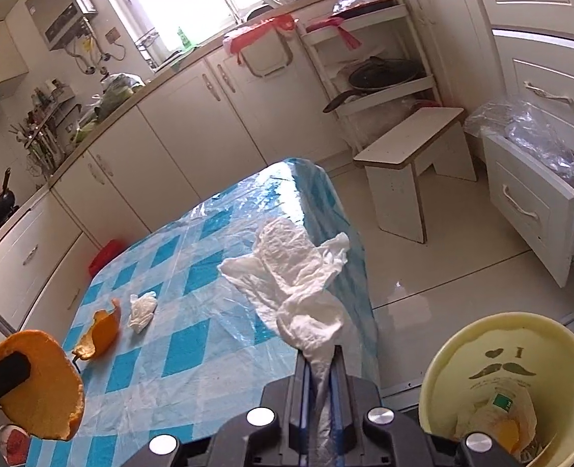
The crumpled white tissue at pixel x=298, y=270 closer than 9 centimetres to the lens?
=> No.
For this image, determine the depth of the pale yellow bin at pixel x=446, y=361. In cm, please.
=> The pale yellow bin at pixel x=446, y=361 sits about 31.8 centimetres away.
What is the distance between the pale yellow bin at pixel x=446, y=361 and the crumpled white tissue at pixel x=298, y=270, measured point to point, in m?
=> It comes to 0.287 metres.
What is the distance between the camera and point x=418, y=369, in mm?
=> 554 millimetres or so.
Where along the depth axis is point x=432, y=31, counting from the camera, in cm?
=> Looks like 73.5 centimetres.
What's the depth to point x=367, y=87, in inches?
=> It's 39.0 inches away.
